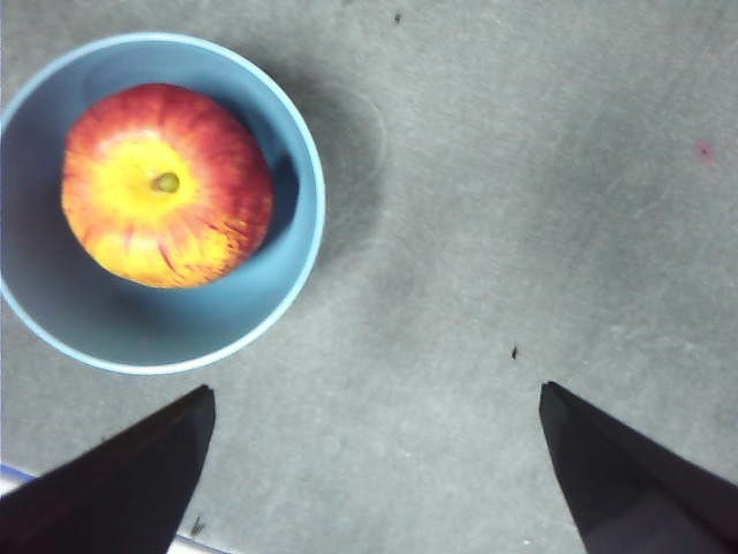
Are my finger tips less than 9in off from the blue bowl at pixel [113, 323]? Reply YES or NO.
YES
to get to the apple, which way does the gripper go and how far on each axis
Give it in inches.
2.8 to the left, 1.3 up and 2.8 forward
